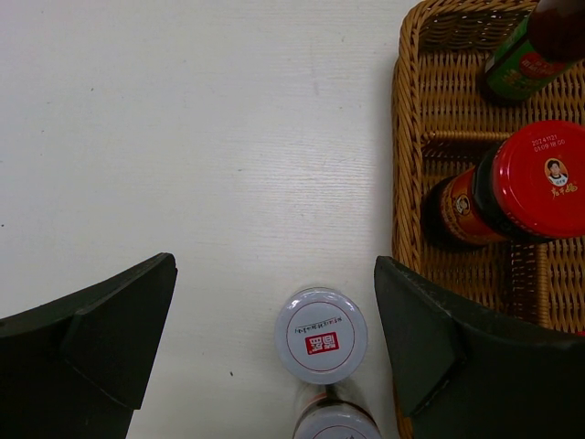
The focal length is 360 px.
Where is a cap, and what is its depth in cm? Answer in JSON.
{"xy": [320, 329], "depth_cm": 23.3}
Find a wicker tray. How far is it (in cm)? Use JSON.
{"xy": [498, 278], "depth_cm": 31.6}
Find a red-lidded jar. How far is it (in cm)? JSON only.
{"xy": [523, 196], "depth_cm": 19.0}
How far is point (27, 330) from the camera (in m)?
0.071
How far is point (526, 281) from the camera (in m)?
0.285
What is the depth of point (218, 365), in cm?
32.5
